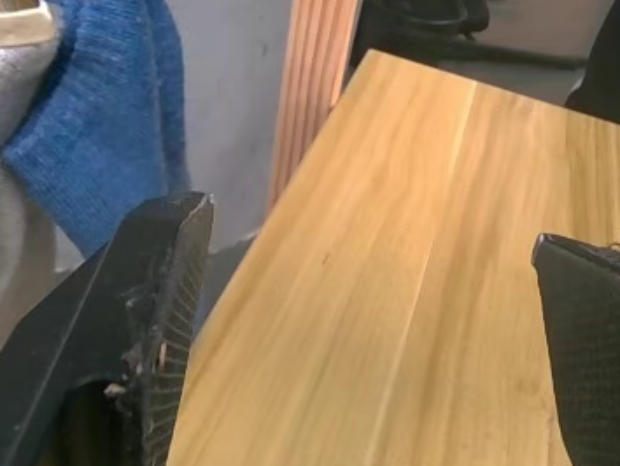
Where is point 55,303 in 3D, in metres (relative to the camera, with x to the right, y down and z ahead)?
(-0.026, 0.007, 0.071)

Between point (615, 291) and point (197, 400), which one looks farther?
point (197, 400)

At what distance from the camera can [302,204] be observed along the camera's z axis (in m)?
0.439

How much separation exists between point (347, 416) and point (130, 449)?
275 millimetres

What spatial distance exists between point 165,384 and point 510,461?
28.8 cm

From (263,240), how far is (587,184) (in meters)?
0.256

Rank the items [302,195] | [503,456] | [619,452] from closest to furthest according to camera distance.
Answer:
[619,452] < [503,456] < [302,195]

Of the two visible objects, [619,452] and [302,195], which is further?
[302,195]

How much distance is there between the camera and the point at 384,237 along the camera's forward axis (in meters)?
0.428

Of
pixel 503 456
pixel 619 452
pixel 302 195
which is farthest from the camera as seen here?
pixel 302 195

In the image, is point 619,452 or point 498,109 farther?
point 498,109

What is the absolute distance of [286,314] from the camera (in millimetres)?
371

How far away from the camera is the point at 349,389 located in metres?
0.340

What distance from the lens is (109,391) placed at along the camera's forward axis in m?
0.062

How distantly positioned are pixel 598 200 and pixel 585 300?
440 mm

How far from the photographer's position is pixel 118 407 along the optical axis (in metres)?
0.063

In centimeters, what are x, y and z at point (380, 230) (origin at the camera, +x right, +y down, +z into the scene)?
(4.4, -0.2, 43.2)

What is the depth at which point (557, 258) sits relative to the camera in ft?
0.319

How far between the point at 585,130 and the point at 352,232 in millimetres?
268

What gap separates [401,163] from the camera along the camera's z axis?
1.603ft

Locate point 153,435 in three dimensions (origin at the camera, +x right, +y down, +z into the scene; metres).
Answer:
(-0.015, 0.020, 0.068)

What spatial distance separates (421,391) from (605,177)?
0.269 metres

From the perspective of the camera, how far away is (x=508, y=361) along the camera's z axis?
0.366 m
